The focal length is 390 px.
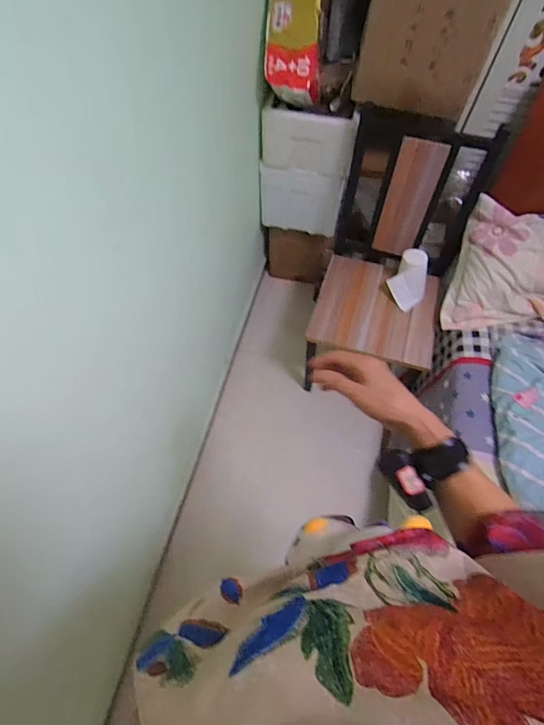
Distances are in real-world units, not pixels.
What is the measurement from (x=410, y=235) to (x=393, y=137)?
29.5cm

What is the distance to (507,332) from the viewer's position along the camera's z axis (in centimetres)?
114.4

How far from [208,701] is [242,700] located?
23mm

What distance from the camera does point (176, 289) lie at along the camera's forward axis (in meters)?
1.35

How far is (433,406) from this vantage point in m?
1.18

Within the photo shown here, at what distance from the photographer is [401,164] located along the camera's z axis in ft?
3.80

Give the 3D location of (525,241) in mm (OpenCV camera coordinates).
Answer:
(722, -344, 1104)

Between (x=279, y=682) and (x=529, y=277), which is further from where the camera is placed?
(x=529, y=277)

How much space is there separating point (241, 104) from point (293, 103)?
0.16 meters

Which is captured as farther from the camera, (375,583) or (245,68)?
(245,68)

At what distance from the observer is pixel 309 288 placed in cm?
170.4

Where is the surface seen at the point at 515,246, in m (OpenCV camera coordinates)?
(0.705, -0.335, 1.123)

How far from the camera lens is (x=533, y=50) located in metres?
1.01

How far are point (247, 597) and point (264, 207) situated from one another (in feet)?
4.70

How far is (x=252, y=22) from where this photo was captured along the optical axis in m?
1.07

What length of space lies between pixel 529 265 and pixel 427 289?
291mm

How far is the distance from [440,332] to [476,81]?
2.294 feet

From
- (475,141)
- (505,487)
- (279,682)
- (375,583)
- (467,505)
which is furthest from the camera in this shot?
(475,141)

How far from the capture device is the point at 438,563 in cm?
29.7

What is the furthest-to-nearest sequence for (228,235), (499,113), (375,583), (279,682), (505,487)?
(228,235)
(499,113)
(505,487)
(375,583)
(279,682)

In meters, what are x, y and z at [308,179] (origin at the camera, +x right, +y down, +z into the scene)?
(0.131, -0.656, 1.391)

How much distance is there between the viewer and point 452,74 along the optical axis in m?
1.04

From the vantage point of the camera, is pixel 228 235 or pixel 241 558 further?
pixel 228 235
